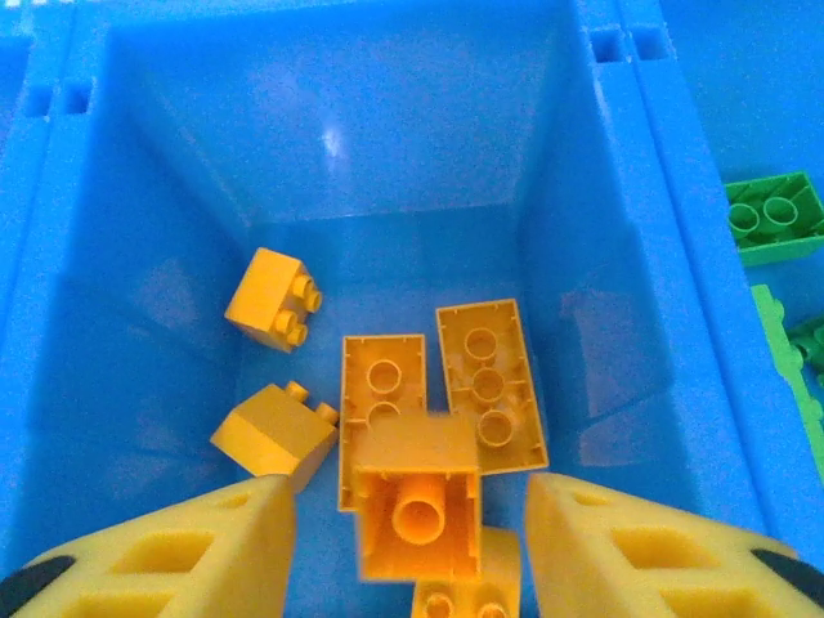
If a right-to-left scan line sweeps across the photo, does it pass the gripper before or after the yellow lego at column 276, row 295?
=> before
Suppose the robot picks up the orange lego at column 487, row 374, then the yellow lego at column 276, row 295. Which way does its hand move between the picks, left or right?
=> left
